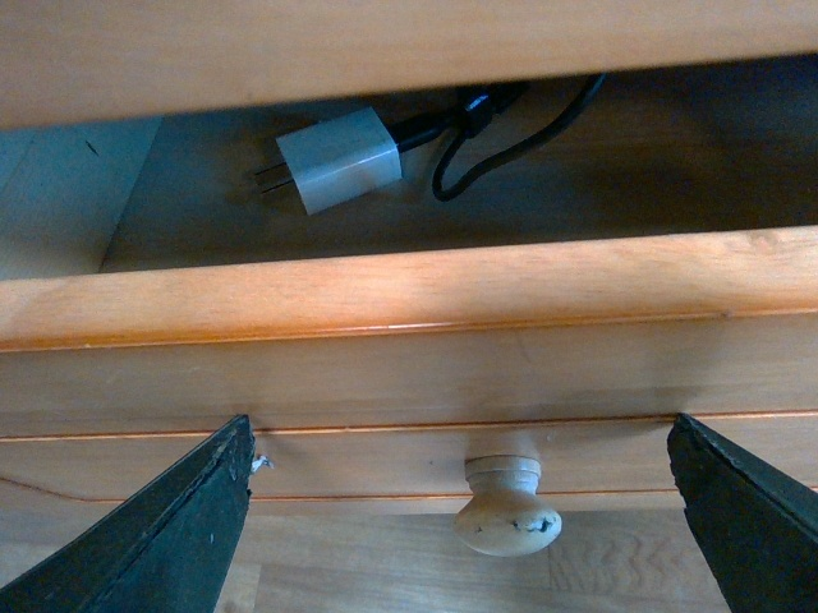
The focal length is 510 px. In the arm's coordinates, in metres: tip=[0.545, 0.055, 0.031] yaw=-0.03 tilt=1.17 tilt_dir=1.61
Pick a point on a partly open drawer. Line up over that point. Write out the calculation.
Partly open drawer: pixel (409, 321)
Going straight down, the gripper lands at: (449, 426)
Gap right in the picture ≈ -0.003 m
Gap up in the picture ≈ 0.000 m
Picture right, in the arm's axes = (cos(yaw), sin(yaw)) = (cos(-0.03), sin(-0.03)) = (1.000, -0.030)
Picture up, in the arm's axes = (-sin(yaw), cos(yaw)) = (0.030, 1.000)
Move = gap right * picture right + gap up * picture up = -0.003 * (1.000, -0.030) + 0.000 * (0.030, 1.000) = (-0.003, 0.000) m
Target = tip + move = (0.545, 0.055) + (-0.003, 0.000) = (0.542, 0.055) m
Distance to move = sqrt((-0.003)^2 + 0.000^2) = 0.003 m
Already lined up (within 0.02 m)? 0.003 < 0.02, so yes
